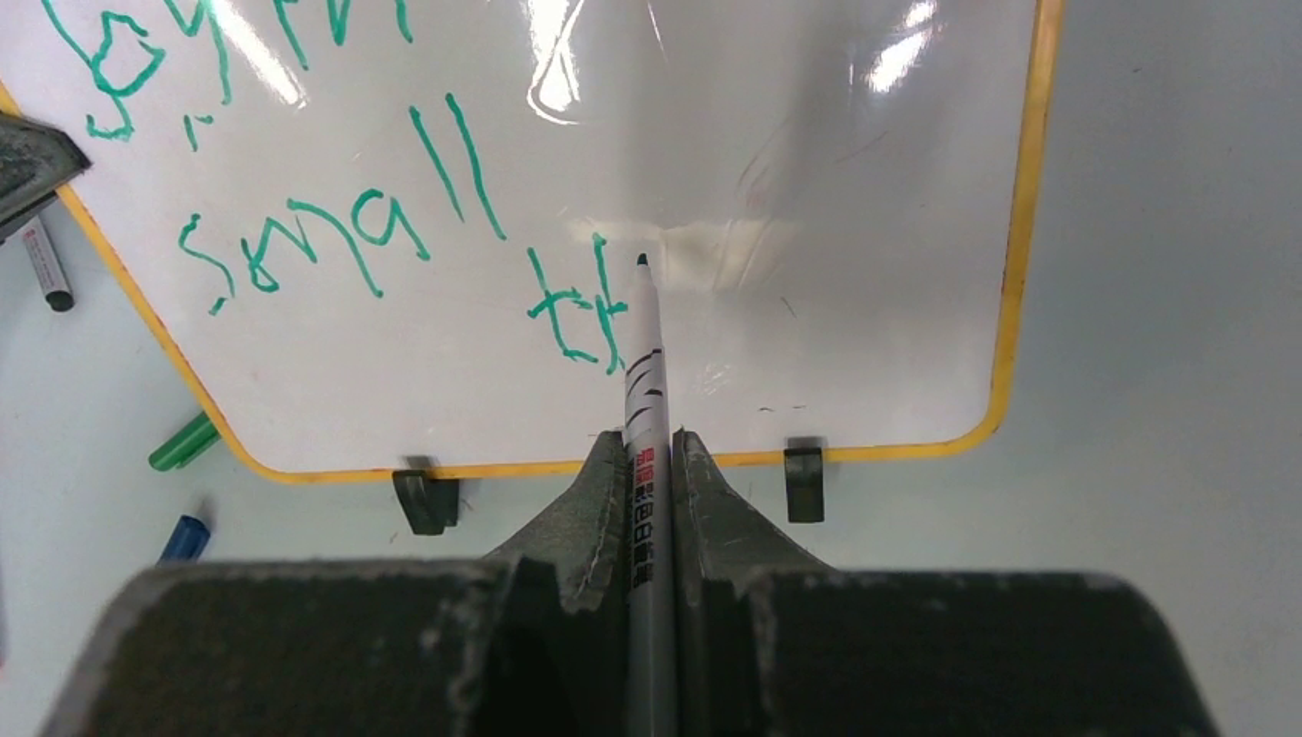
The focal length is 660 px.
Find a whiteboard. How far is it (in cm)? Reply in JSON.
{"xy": [376, 195], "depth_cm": 20.8}
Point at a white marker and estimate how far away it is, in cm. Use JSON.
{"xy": [648, 510], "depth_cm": 9.8}
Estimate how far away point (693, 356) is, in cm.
23.0
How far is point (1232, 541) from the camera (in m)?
0.22
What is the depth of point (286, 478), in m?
0.29
